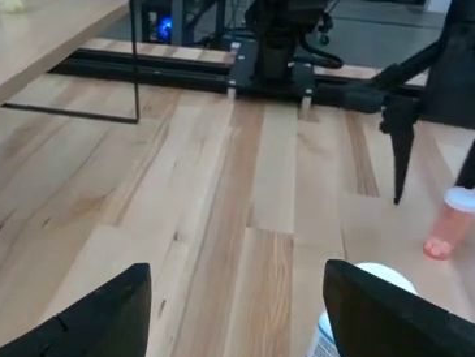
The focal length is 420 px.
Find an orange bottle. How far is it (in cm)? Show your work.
Position in the image: (463, 201)
Endpoints: (433, 257), (469, 189)
Size in the image = sqrt((469 - 433)^2 + (257 - 189)^2) = 77 px
Physical size: about 6.5 cm
Depth = focal length * physical size / size in the image = 420 * 6.5 / 77 = 35.5 cm
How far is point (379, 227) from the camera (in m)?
0.395
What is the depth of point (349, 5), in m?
4.042
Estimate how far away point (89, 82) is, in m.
0.633
